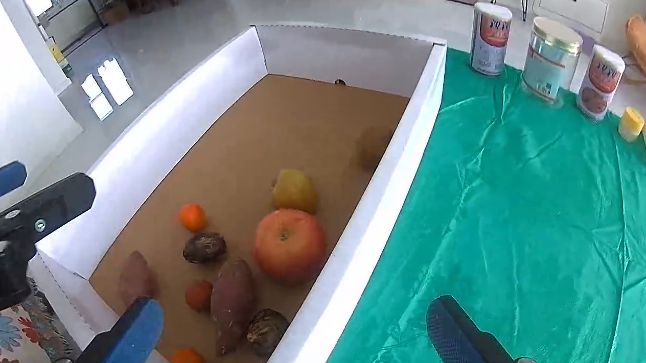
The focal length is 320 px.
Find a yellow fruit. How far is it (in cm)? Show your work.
Pixel: (294, 191)
Edges: (273, 187), (316, 193)
Size in pixels = √((316 - 273)² + (193 - 187)²) = 43 px
True size ≈ 4.6 cm
Distance = focal length · true size / size in pixels = 320 · 4.6 / 43 = 34.2 cm
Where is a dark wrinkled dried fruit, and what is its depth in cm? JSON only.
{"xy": [204, 247], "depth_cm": 30.4}
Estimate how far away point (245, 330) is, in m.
0.262
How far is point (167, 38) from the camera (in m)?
2.373
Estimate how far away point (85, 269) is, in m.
0.333
